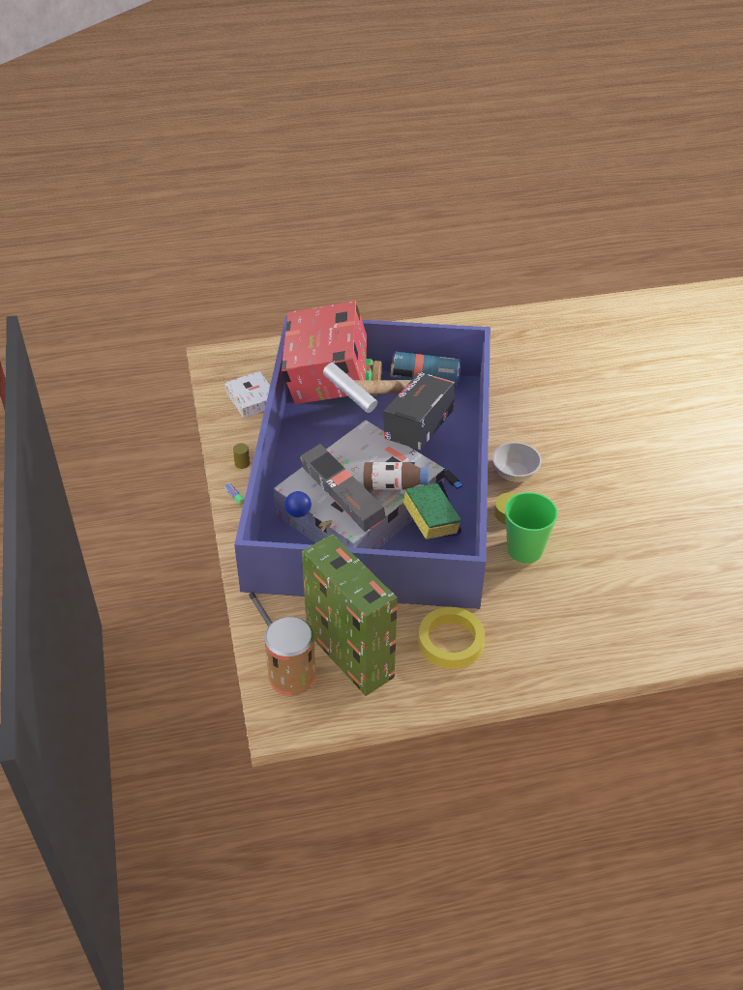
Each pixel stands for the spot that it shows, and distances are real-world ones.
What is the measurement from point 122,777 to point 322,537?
3.378 feet

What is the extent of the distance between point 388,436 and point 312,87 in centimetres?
340.4

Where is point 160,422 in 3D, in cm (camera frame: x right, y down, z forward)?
(-64.8, -22.1, 345.1)

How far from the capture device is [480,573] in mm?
1794

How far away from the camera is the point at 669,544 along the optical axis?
6.427ft

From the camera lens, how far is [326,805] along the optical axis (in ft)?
8.417

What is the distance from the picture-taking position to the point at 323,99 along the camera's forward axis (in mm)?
4892

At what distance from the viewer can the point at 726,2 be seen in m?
5.616

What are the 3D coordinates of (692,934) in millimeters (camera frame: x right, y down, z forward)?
(674, 924, 2366)

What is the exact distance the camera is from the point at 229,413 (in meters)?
2.187

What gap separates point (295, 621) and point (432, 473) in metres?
0.421

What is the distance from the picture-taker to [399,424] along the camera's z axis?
6.547 feet

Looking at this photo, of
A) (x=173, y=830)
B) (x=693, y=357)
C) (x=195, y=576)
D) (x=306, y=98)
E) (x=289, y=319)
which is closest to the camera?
(x=289, y=319)

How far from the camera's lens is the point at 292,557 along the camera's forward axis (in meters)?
1.804

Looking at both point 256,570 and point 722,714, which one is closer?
point 256,570

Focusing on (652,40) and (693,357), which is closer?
(693,357)

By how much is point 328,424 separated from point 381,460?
207 mm

